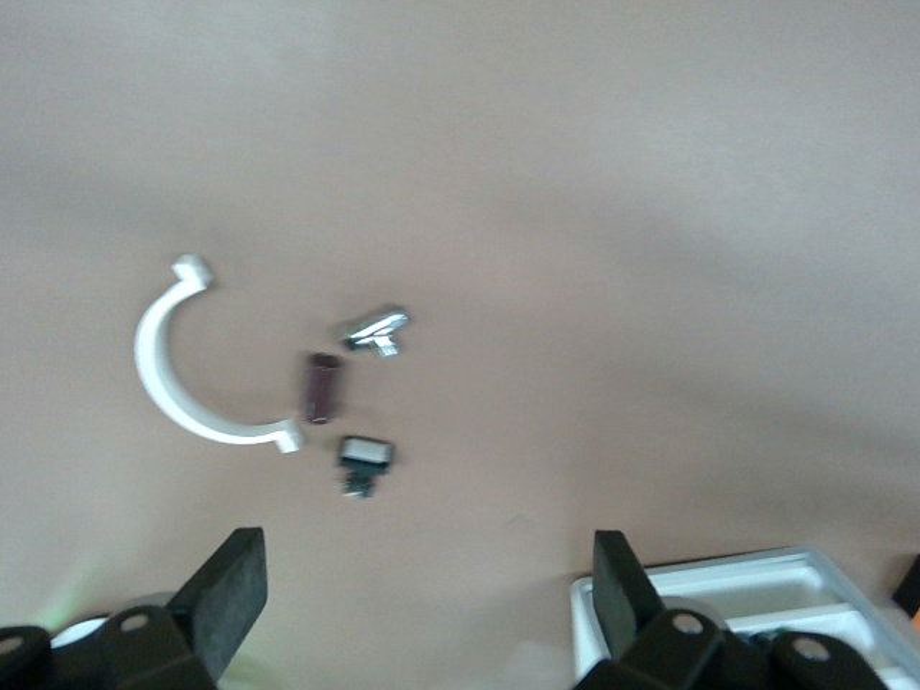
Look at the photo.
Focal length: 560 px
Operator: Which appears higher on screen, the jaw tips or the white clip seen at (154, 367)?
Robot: the white clip seen at (154, 367)
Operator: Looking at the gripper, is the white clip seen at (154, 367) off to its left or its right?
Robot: left
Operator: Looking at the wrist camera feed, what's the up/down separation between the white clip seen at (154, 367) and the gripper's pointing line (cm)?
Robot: up: 2
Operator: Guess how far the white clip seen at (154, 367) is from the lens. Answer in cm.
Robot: 50
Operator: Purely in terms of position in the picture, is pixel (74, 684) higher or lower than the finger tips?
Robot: lower
